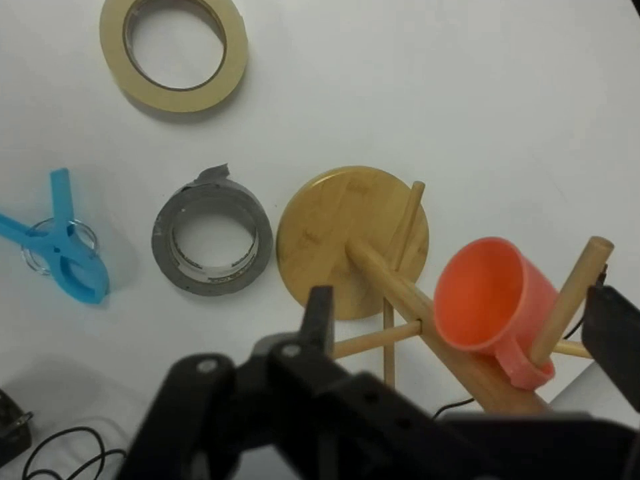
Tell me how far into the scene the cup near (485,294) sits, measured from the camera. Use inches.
9.4 inches

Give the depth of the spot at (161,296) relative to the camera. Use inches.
19.3 inches

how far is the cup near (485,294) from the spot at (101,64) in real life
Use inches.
14.8 inches

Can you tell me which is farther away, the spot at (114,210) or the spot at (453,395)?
the spot at (453,395)

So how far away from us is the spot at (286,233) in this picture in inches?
18.8 inches

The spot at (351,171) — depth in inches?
18.9 inches

